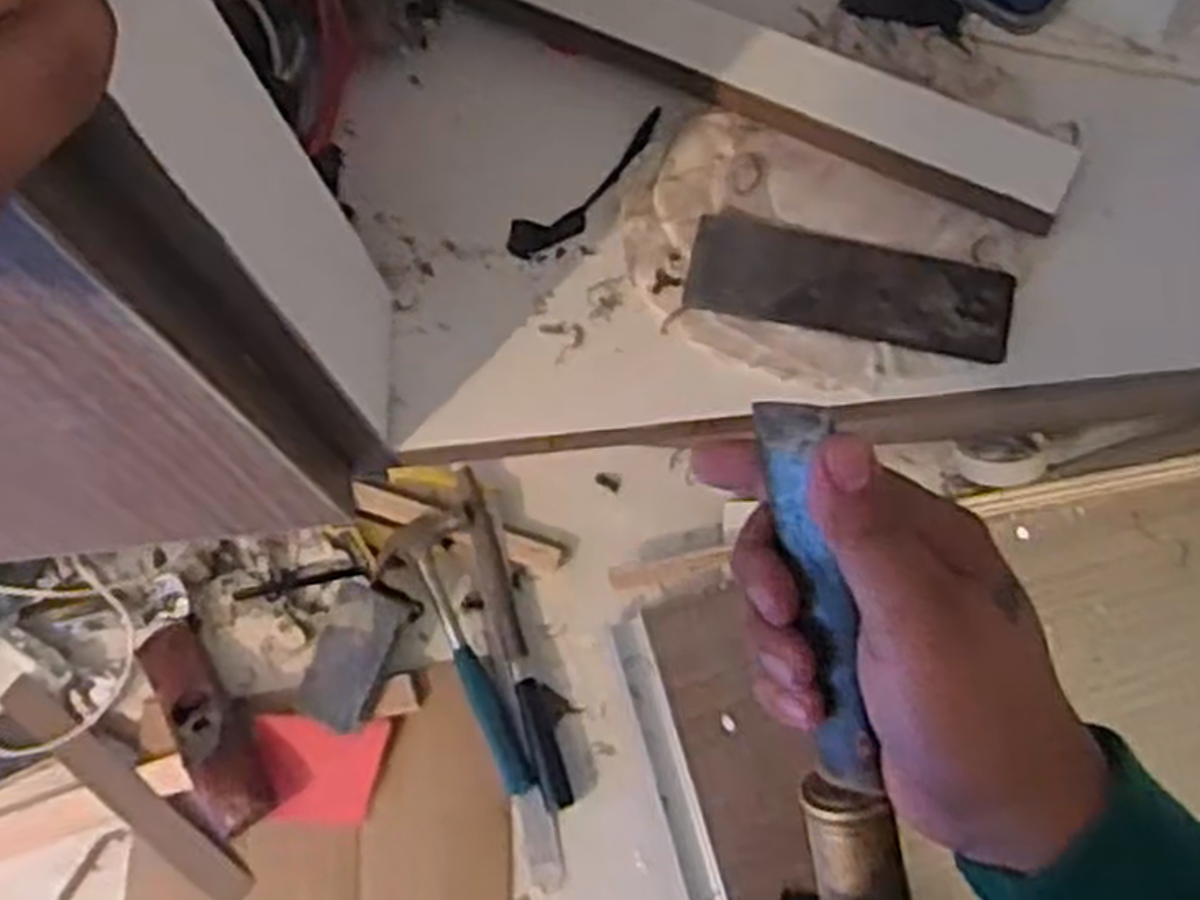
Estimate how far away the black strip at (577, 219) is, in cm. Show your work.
Edges: (505, 245), (661, 122)
Actual size ~ 8.8 cm
Size in pixels = sqrt((661 - 505)**2 + (245 - 122)**2) = 199 px
Focal length ~ 1200 px
Distance = focal length * actual size / size in pixels = 1200 * 8.8 / 199 = 53.1 cm
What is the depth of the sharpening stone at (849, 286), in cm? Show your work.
Edges: (689, 256), (1012, 320)
Actual size ~ 13.7 cm
Size in pixels = sqrt((1012 - 689)**2 + (320 - 256)**2) = 329 px
Distance = focal length * actual size / size in pixels = 1200 * 13.7 / 329 = 50.0 cm
